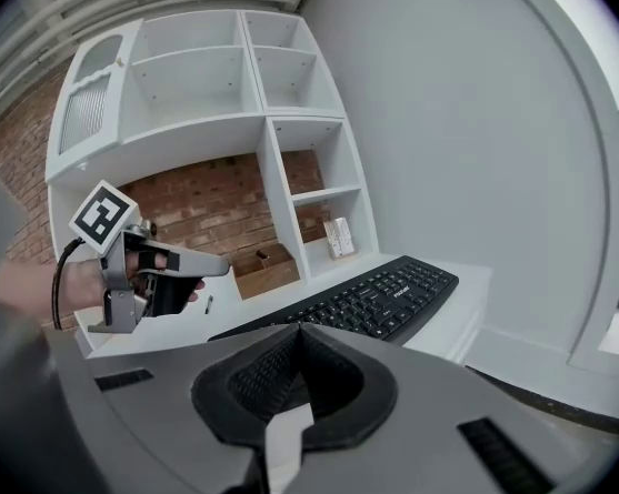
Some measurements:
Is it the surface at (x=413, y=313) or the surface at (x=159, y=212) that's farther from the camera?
surface at (x=159, y=212)
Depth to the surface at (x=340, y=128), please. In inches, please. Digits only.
21
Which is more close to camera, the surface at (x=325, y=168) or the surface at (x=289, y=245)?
surface at (x=289, y=245)
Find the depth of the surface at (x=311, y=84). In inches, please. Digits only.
22
